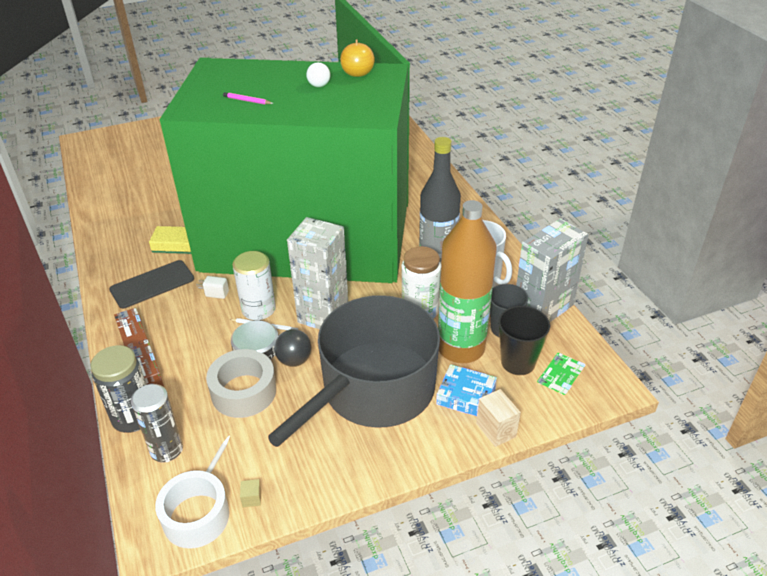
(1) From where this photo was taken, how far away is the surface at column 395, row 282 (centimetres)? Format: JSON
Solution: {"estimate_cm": 149}
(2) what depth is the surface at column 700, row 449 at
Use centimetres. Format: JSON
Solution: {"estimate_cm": 229}
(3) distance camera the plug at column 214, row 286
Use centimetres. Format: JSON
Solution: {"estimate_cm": 144}
